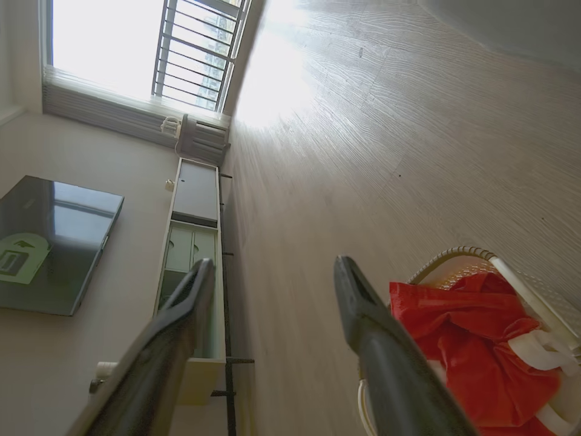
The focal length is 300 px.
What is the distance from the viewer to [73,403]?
1.263 meters

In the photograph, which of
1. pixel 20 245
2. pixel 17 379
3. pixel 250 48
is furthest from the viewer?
pixel 250 48

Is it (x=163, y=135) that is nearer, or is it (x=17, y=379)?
(x=17, y=379)

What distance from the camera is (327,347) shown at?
876mm

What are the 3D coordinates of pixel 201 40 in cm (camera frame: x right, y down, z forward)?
(-102.1, -203.1, 333.0)

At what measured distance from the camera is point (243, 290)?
70.50 inches

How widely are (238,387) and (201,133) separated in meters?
2.639

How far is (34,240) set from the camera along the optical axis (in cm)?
178.8

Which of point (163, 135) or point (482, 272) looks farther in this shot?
point (163, 135)

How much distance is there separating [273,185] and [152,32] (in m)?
2.898

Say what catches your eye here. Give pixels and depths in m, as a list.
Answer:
- dark television [18, 245]: 1.713 m
- long cabinet [193, 242]: 1.863 m

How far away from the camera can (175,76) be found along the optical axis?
3.473 m

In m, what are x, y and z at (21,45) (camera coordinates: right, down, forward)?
(-2.832, -1.828, 2.854)

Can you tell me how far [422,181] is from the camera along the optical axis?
661mm

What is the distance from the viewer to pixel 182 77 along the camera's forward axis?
3.494 meters

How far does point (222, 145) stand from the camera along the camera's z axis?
338.6 centimetres

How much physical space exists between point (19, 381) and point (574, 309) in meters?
1.916

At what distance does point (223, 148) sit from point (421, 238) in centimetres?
306.6
